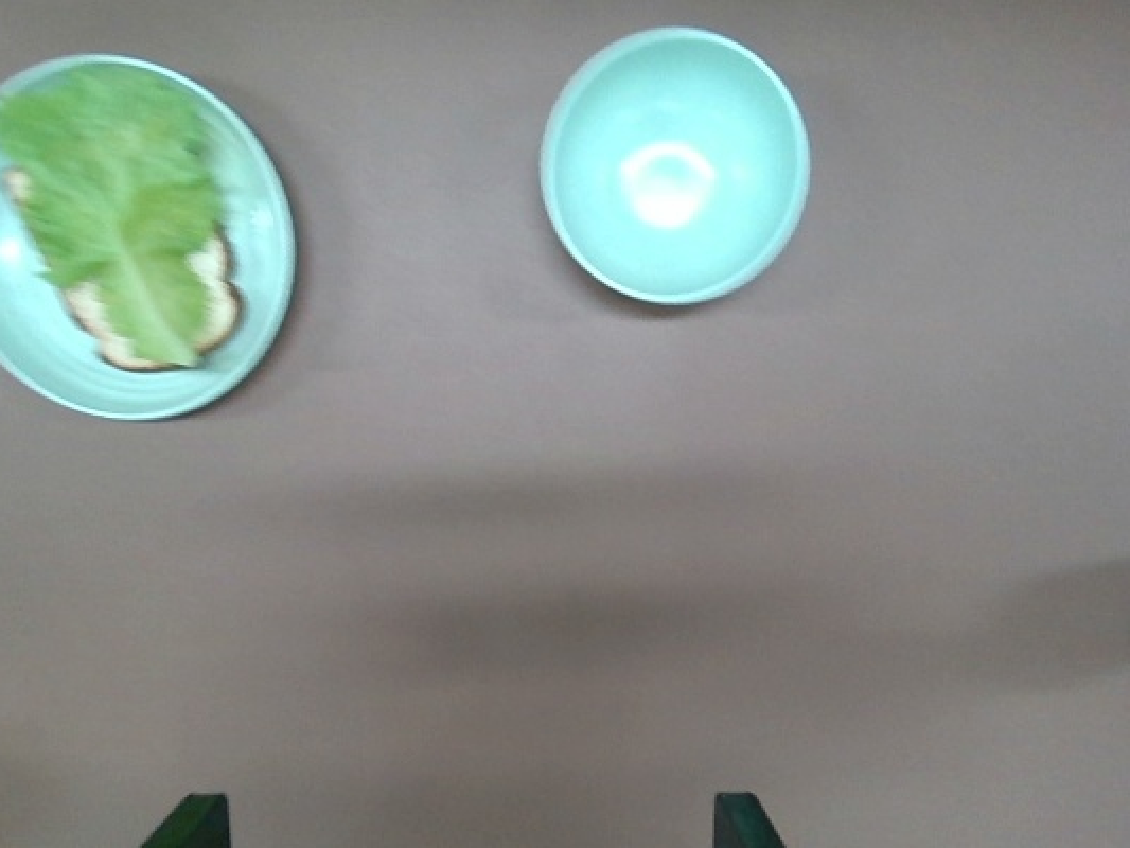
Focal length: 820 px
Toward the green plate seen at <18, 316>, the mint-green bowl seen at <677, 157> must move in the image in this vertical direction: down.
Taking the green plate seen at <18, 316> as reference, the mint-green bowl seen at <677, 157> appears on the right side in the photo.
